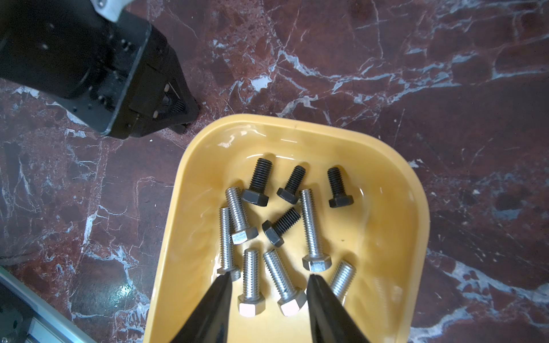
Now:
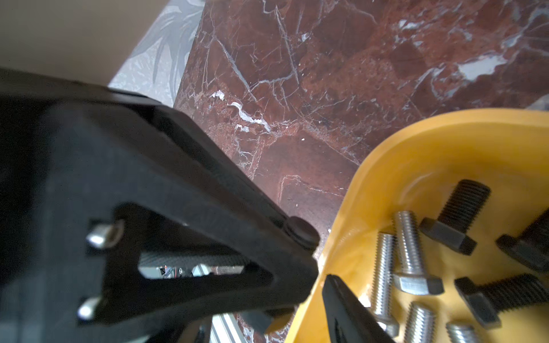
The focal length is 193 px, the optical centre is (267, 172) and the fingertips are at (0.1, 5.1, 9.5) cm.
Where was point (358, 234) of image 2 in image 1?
[206, 213]
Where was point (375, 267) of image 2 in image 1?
[220, 235]
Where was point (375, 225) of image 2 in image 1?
[217, 203]
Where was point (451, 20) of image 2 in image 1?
[243, 47]
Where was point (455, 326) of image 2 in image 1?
[266, 253]
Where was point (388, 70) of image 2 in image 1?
[211, 79]
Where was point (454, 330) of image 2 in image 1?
[266, 255]
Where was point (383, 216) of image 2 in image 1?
[220, 194]
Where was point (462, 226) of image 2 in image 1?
[261, 189]
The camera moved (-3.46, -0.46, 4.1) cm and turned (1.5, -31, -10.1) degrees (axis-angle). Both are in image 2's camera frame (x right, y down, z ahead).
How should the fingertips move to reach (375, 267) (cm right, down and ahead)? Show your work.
In image 1: (220, 235)
Lens distortion: small
Corrected for the turn = (220, 235) rotated by (-1.5, 31, 10.1) degrees = (315, 241)
Shift in x = 315 - 375 = -60 px
Pixels from centre = 315 - 267 = 48 px
Depth = (focal length * move right - pixels from centre * move ahead) / shift = (193 * (-3.46) - 48 * 4.1) / (-60) = (-667.78 - 196.8) / (-60) = -864.58 / (-60) = 14.4 cm
Right of the camera: about 8.1 cm
Down from the camera: about 6.6 cm
From the fingertips = (right, down, depth) - fingertips = (8.1, 6.6, 14.4) - (0.1, 5.1, 9.5) = (8.0, 1.5, 4.9) cm
Is that point where the fingertips would close? no
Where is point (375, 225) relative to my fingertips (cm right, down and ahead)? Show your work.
In image 1: (217, 203)
Lens distortion: small
Corrected for the turn = (217, 203) rotated by (-1.5, 31, 10.1) degrees = (318, 208)
Shift in x = 318 - 375 = -57 px
Pixels from centre = 318 - 267 = 51 px
Depth = (focal length * move right - pixels from centre * move ahead) / shift = (193 * (-3.46) - 51 * 4.1) / (-57) = (-667.78 - 209.1) / (-57) = -876.88 / (-57) = 15.4 cm
Right of the camera: about 8.6 cm
Down from the camera: about 4.0 cm
From the fingertips = (right, down, depth) - fingertips = (8.6, 4.0, 15.4) - (0.1, 5.1, 9.5) = (8.5, -1.1, 5.9) cm
Is that point where the fingertips would close? no
